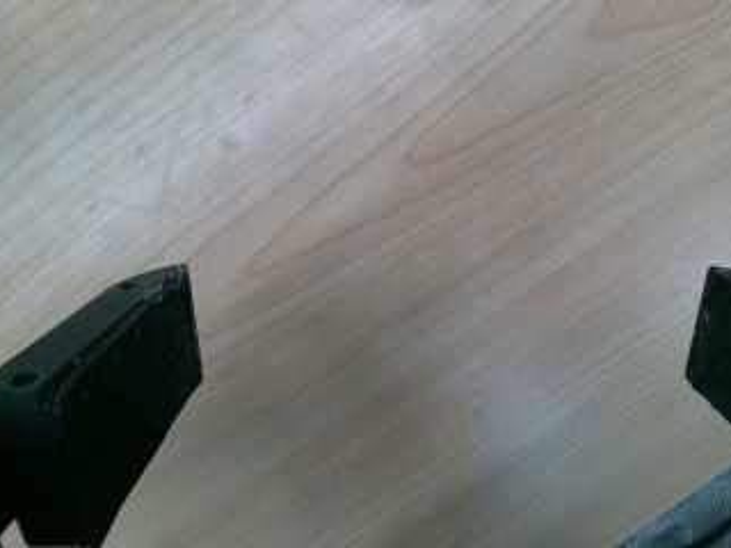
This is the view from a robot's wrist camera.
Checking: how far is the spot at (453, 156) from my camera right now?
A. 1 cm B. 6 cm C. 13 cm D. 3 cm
C
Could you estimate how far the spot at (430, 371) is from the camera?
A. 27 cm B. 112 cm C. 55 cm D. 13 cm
D
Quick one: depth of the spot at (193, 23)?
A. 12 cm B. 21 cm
A
